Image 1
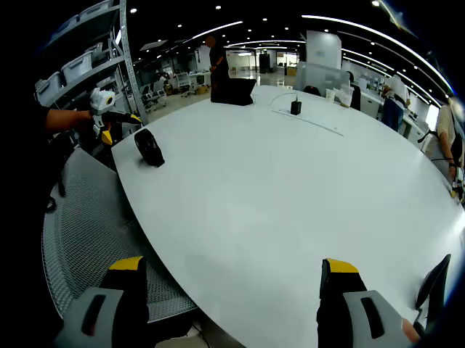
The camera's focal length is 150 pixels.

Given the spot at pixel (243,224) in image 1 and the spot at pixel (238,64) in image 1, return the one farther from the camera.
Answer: The farther one is the spot at pixel (238,64) in image 1.
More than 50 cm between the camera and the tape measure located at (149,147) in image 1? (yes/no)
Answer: No.
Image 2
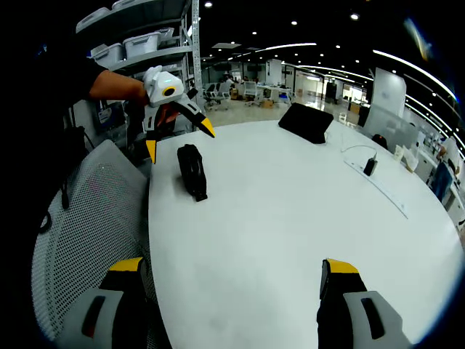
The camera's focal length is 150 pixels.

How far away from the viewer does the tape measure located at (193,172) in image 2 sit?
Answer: Around 29.4 cm.
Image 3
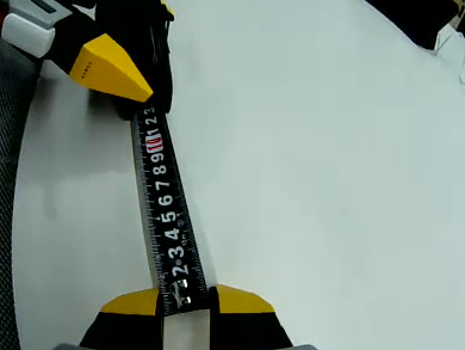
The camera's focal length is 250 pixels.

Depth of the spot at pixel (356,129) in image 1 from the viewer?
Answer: It's roughly 43.0 cm from the lens.
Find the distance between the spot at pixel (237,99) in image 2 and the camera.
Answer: 434.2 cm from the camera.
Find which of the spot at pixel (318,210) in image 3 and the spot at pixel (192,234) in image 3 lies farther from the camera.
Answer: The spot at pixel (318,210) in image 3 lies farther out.
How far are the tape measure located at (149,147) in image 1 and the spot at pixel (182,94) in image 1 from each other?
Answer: Around 446.5 cm, point to point.
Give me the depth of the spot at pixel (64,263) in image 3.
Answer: Around 12.1 cm.
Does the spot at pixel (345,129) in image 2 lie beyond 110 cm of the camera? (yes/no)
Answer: No.
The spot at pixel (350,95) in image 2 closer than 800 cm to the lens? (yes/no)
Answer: Yes.
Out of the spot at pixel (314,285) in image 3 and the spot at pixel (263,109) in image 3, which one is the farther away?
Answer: The spot at pixel (263,109) in image 3, I'd say.
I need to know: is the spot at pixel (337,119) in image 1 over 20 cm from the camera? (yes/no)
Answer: Yes.
